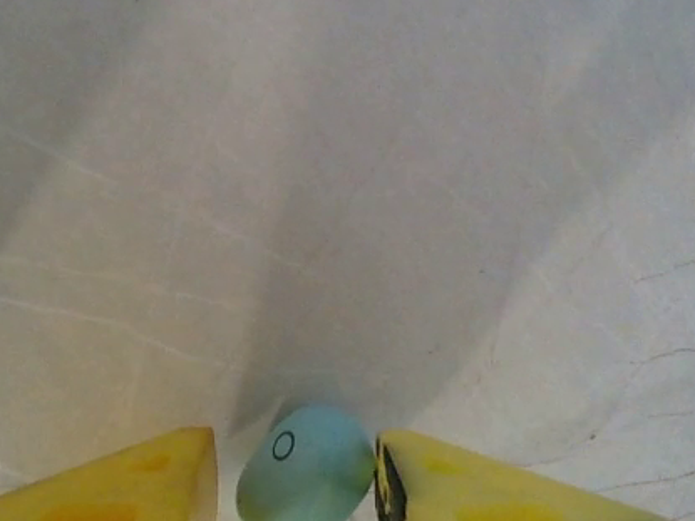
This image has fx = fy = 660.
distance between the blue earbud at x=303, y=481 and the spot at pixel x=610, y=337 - 2.3 inches
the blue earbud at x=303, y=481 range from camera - 3.5 inches
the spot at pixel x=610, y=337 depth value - 4.6 inches
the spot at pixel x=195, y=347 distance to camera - 3.6 inches
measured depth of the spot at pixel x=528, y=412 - 4.6 inches
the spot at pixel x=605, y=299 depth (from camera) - 4.5 inches
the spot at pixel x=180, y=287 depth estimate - 3.4 inches
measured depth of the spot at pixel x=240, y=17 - 3.1 inches
